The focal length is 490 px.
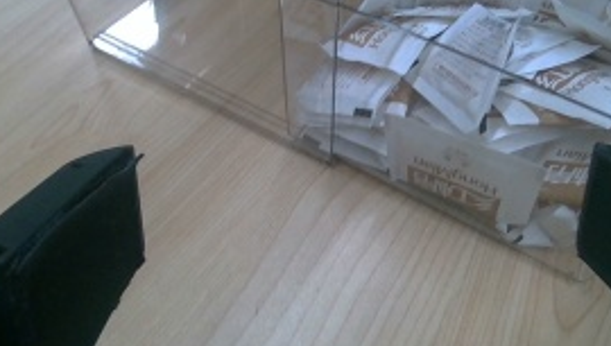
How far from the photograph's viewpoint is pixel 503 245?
0.781ft

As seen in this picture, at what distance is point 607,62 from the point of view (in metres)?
0.232

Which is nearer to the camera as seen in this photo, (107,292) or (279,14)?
(107,292)

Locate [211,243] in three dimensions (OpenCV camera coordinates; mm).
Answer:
(-45, 33, 239)

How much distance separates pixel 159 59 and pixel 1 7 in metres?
0.154

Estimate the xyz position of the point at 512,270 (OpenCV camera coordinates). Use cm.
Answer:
(9.6, 4.5, 23.1)

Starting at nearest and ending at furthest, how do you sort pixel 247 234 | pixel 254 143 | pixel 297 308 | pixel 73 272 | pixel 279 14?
pixel 73 272 → pixel 279 14 → pixel 297 308 → pixel 247 234 → pixel 254 143

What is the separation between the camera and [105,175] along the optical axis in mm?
82

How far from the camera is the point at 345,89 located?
0.765ft

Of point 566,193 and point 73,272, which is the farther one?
point 566,193

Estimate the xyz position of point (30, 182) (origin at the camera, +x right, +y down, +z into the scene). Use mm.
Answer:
(-145, 5, 258)

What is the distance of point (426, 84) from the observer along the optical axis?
22.4cm

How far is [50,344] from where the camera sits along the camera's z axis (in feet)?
0.220

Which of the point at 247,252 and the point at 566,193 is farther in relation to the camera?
the point at 247,252

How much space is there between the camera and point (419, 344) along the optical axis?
8.33 inches

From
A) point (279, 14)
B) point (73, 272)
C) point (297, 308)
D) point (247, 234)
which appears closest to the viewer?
point (73, 272)

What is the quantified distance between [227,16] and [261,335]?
0.464 ft

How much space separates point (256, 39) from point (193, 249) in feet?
0.339

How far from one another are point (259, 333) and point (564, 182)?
143 mm

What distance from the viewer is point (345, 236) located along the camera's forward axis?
0.789 ft

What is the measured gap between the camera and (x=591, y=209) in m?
0.094

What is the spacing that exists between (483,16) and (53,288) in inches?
8.38

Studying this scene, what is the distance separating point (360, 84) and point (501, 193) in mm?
79
